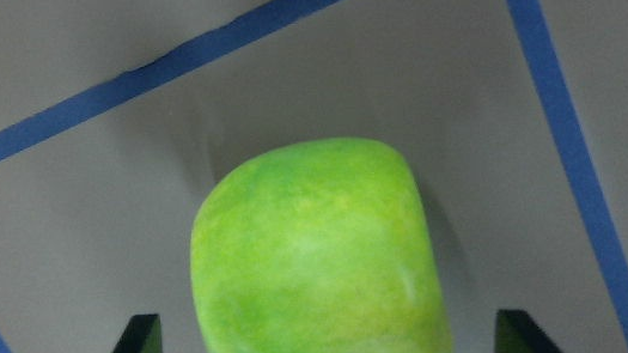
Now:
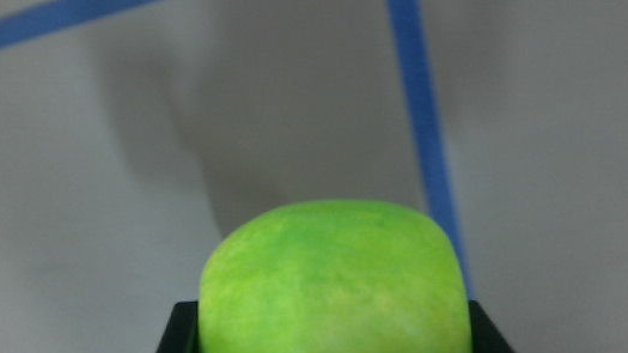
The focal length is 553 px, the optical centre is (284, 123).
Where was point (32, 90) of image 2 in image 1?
hidden
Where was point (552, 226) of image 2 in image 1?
out of view
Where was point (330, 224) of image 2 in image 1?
moved
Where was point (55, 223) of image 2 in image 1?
hidden
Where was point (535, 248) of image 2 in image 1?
out of view
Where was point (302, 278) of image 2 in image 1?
moved
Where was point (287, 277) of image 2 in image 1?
moved
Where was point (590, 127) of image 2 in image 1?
out of view
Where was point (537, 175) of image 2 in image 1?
out of view
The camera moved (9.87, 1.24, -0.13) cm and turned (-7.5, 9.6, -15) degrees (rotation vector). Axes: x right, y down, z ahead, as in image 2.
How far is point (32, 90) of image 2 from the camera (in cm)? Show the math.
Same point in image 1: hidden, so can't triangulate
Estimated depth ≈ 20.3 cm
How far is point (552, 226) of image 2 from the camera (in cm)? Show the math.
Same point in image 1: out of view, so can't triangulate
Estimated depth ≈ 23.4 cm
